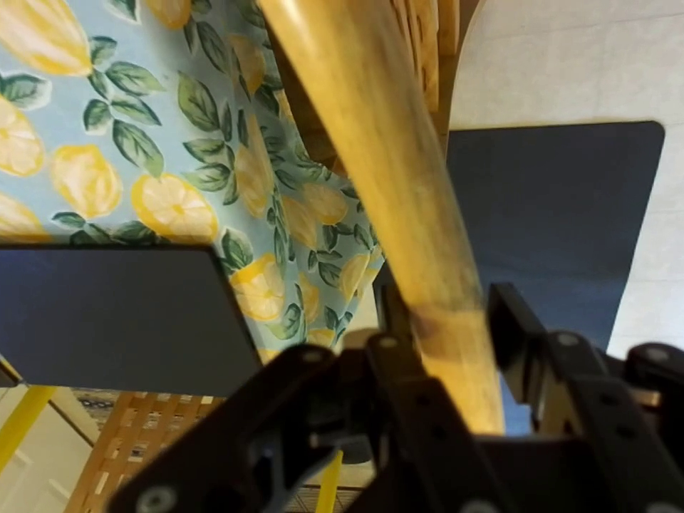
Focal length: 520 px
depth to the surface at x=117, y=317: 0.55 m
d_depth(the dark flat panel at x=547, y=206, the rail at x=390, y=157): 1.15 m
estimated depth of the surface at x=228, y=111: 0.43 m
